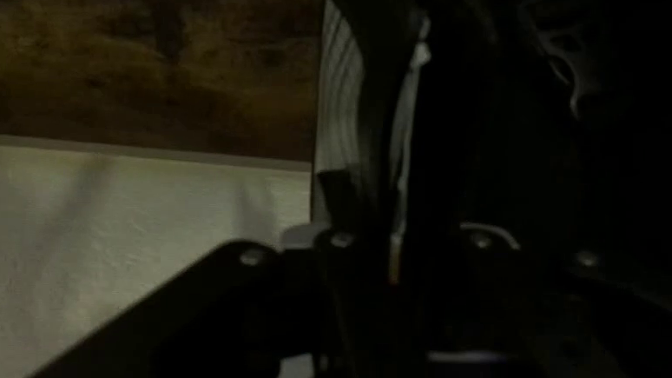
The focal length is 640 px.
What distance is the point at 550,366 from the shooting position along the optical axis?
9.1 cm

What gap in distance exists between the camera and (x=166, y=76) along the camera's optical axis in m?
0.495

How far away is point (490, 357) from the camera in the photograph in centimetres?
10.1

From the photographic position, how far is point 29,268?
44.6 cm

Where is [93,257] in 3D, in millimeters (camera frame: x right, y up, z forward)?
(-180, -51, 456)

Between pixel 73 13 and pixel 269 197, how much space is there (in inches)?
8.46

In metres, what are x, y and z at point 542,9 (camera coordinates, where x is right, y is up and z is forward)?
(0.072, 0.064, 0.232)

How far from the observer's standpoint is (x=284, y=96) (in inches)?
19.33

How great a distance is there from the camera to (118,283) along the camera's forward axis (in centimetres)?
43.3

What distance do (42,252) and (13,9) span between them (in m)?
0.197

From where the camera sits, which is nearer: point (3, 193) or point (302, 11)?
point (302, 11)

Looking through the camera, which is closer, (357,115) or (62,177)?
(357,115)

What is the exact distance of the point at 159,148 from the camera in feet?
1.748

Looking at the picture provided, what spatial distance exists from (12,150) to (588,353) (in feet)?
2.003

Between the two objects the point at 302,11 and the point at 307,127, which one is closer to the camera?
the point at 302,11

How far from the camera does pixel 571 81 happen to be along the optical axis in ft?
0.726

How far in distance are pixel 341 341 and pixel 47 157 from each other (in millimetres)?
558

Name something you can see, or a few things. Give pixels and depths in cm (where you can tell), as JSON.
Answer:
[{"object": "wallet", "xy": [340, 84]}, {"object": "backpack", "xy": [622, 155], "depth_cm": 20.9}]
